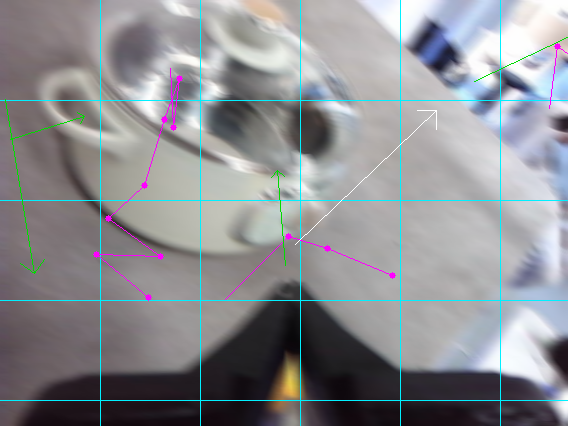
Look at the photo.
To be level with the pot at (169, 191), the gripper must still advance 17.4 centimeters.
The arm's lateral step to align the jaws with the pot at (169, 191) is 9.1 centimeters to the left.
